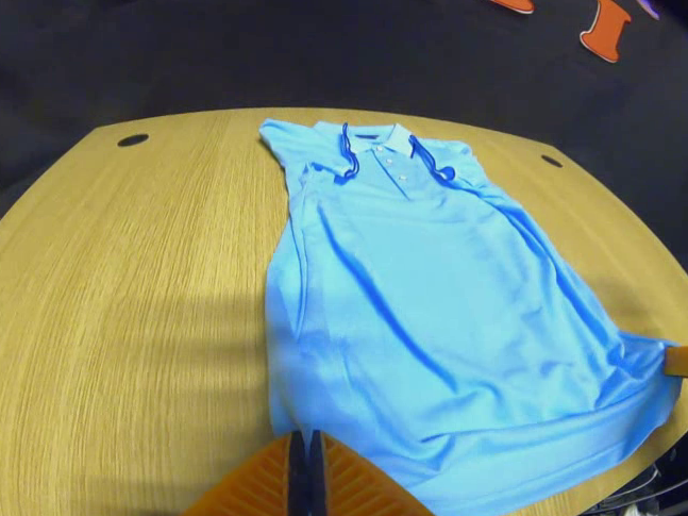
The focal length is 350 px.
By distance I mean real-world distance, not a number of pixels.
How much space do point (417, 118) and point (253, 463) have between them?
745 millimetres

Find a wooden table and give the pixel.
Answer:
(95,317)

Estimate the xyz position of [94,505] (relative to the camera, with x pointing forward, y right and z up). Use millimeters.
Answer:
(110, -152, -169)

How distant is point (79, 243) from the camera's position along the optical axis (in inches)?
11.38

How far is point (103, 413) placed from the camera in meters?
0.164

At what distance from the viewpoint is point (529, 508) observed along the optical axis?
143 millimetres

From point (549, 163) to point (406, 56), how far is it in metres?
0.390

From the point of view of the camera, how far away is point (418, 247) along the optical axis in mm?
330

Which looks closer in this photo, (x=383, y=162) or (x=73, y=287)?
(x=73, y=287)

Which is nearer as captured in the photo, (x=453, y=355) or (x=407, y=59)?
(x=453, y=355)

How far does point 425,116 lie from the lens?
682 mm

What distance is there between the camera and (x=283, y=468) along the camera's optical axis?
100 mm

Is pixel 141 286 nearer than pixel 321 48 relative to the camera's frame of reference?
Yes

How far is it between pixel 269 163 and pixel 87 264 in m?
0.276

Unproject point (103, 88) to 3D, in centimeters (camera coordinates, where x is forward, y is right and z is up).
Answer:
(45.6, -43.6, 39.8)

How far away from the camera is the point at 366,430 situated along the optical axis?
178mm

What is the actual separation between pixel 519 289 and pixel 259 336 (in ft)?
0.809

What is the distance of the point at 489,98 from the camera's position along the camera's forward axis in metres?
0.635
